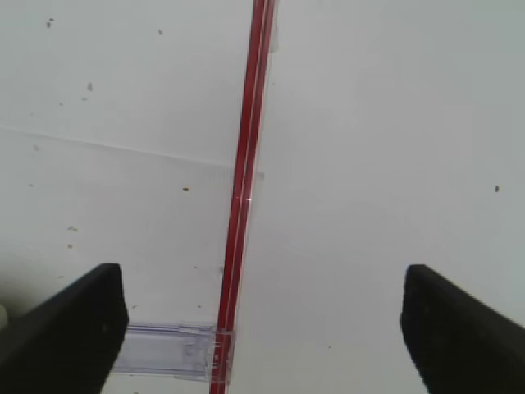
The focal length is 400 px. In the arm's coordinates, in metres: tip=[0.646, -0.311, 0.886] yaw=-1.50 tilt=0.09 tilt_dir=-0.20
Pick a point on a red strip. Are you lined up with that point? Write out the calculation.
Red strip: at (247, 164)
Spot straight below the gripper: (258, 184)
Error right in the picture ≈ -0.006 m
Error up in the picture ≈ 0.011 m
Picture right, in the arm's axes = (cos(yaw), sin(yaw)) = (cos(-1.50), sin(-1.50)) = (0.071, -0.997)
Picture up, in the arm's axes = (-sin(yaw), cos(yaw)) = (0.997, 0.071)
Move = error right · picture right + error up · picture up = -0.006 · (0.071, -0.997) + 0.011 · (0.997, 0.071) = (0.011, 0.007) m
New position = tip + move = (0.646, -0.311) + (0.011, 0.007) = (0.657, -0.304) m
Distance to move = √(0.011² + 0.007²) = 0.013 m
Lined up (within 0.02 m)? 0.013 < 0.02, so yes
